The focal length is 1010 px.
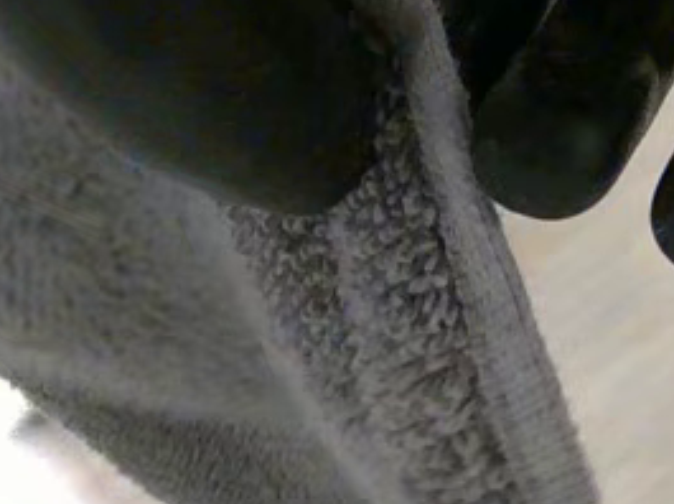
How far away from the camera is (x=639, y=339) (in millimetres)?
662

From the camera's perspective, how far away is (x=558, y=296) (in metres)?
0.713

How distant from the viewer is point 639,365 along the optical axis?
65.3 cm

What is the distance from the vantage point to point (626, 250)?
2.284ft

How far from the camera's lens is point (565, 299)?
70.8cm
